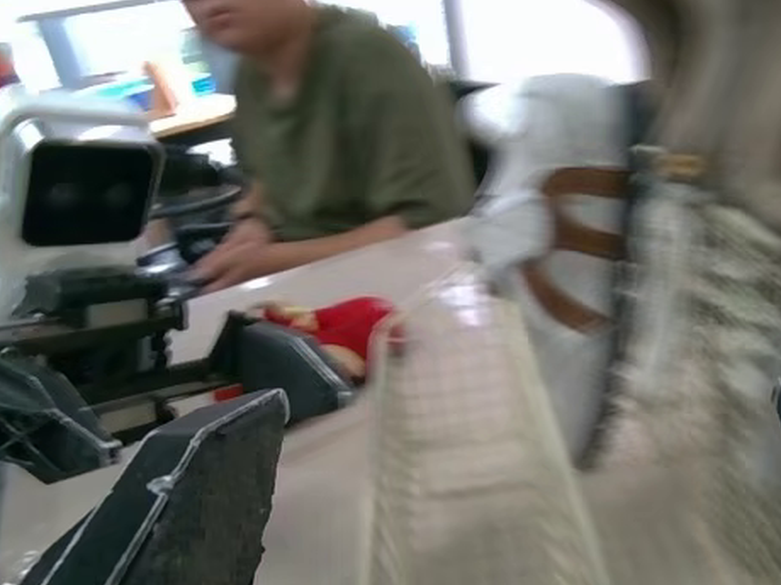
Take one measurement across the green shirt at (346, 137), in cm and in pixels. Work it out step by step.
True span ≈ 26.2 cm
Edge pixels: (314, 34), (373, 219)
Span in the image = sqrt((373 - 314)^2 + (219 - 34)^2) = 194 px
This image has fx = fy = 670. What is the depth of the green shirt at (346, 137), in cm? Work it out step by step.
Depth = focal length * true span / span in the image = 670 * 26.2 / 194 = 90.5 cm
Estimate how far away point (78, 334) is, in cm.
21.1
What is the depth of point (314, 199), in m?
0.969
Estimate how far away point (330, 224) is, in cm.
97.5
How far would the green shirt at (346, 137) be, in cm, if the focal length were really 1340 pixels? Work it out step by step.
Depth = focal length * true span / span in the image = 1340 * 26.2 / 194 = 181.0 cm
